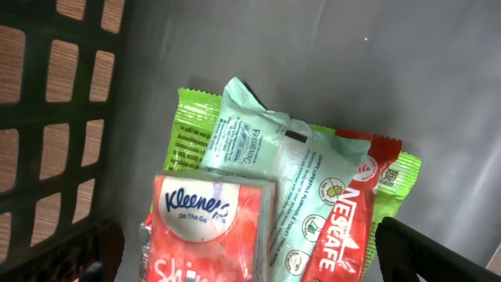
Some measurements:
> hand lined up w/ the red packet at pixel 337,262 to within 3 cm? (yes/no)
no
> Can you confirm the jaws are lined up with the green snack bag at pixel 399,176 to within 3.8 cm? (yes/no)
no
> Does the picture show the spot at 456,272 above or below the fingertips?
below
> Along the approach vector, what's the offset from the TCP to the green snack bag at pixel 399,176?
5.4 cm
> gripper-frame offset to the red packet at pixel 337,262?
4.6 cm right, 4.2 cm down and 2.0 cm forward
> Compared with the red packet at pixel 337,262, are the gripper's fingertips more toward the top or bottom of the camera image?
top
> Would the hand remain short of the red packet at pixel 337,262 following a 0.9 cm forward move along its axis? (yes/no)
yes
